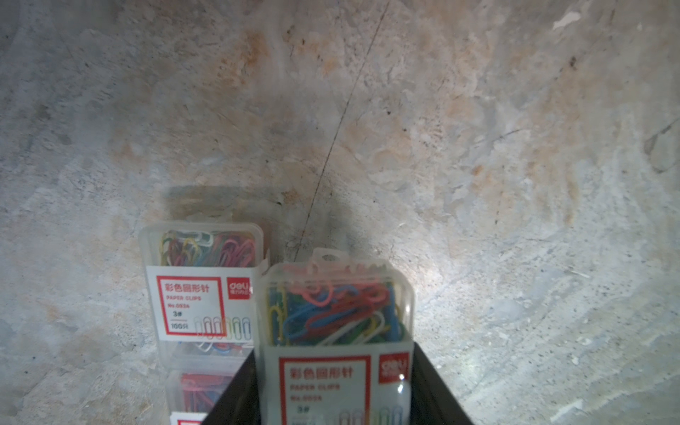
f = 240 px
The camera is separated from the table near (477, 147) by 119mm.
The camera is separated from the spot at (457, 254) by 132mm.
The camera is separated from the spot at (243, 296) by 106mm.
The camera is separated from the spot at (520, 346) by 145mm.
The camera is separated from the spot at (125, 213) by 124mm.
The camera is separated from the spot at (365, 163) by 120mm.
